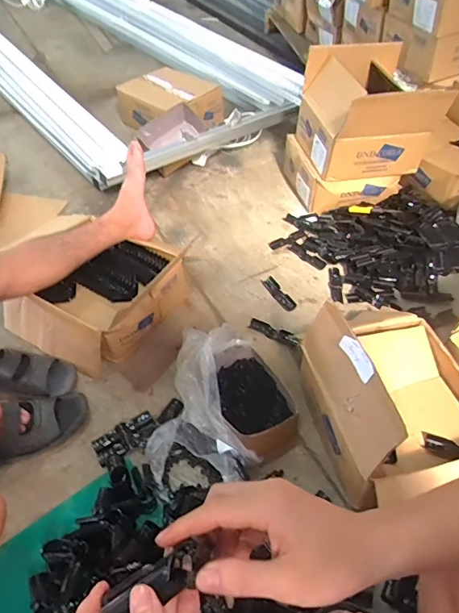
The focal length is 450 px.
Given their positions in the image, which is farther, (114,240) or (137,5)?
(137,5)

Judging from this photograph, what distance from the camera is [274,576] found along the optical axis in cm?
30.1

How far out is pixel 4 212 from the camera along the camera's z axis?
1395mm

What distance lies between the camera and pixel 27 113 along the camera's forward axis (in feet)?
5.463

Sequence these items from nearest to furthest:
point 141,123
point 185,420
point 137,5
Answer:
point 185,420 → point 141,123 → point 137,5

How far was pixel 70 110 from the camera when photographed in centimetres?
146.6

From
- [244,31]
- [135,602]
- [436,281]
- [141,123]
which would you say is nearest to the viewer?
[135,602]

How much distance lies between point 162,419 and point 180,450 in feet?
0.279

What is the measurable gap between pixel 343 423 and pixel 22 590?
0.611 metres

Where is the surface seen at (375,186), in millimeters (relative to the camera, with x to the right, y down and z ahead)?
(443, -362, 1370)

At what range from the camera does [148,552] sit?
2.351 ft

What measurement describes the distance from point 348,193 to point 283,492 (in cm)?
119.3

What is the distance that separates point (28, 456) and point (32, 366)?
0.204 meters

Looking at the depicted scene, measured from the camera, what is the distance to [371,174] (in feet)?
4.392

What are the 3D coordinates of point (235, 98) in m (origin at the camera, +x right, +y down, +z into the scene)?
(0.024, -0.815, 1.805)

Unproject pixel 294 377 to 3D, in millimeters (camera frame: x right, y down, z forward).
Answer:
(150, 166, 1039)

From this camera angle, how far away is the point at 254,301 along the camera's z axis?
1.179 metres

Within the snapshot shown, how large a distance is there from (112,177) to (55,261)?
41.9 cm

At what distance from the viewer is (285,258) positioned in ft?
4.228

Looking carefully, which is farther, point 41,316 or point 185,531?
point 41,316

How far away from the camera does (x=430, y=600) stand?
44.7 centimetres

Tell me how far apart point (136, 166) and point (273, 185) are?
1.808 feet

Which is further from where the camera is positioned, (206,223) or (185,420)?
(206,223)
